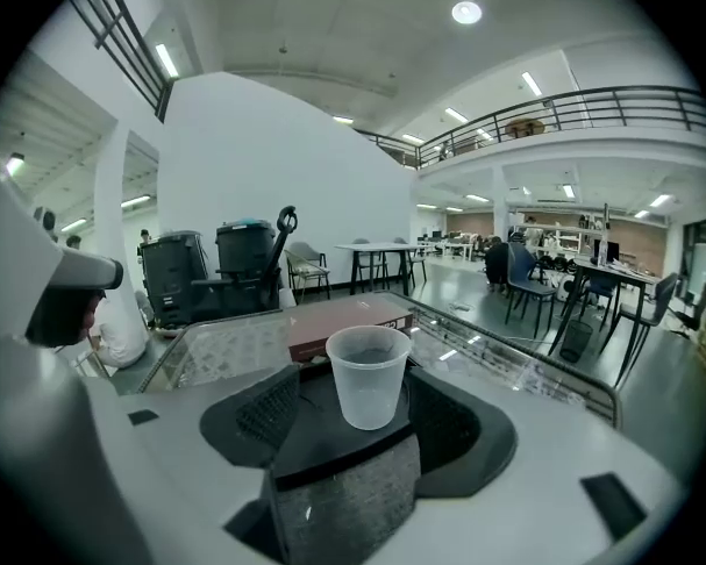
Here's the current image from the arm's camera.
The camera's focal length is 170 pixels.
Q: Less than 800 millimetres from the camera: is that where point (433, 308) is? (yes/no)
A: yes
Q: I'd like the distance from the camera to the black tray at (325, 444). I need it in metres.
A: about 0.154 metres
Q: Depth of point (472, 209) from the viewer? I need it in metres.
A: about 5.688 metres
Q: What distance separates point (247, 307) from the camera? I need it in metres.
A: about 1.013 metres
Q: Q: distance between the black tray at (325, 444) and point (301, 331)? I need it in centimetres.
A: about 18.7 centimetres
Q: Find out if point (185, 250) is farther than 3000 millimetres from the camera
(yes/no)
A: no
